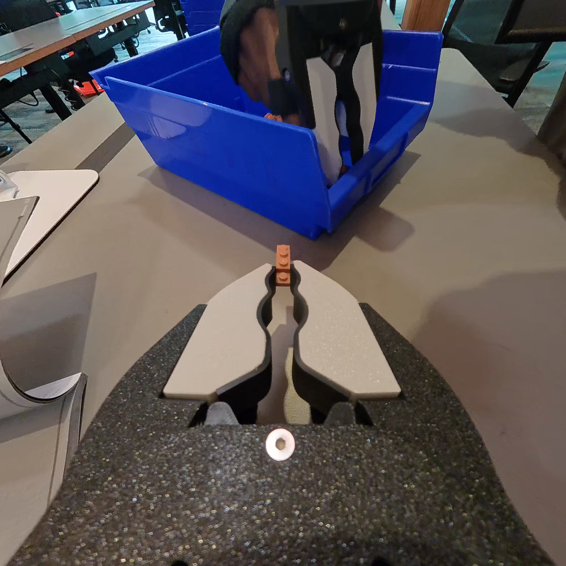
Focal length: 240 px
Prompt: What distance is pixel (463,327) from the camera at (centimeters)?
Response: I'd estimate 16.8 centimeters.

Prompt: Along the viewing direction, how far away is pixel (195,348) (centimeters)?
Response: Roughly 7.6 centimeters.

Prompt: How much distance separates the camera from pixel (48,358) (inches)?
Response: Roughly 7.2 inches.

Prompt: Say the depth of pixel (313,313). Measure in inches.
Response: Its depth is about 3.6 inches.

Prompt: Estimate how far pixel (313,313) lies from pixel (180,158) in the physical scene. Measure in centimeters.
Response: It's about 26.3 centimeters.

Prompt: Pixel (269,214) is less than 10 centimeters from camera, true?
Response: Nope.

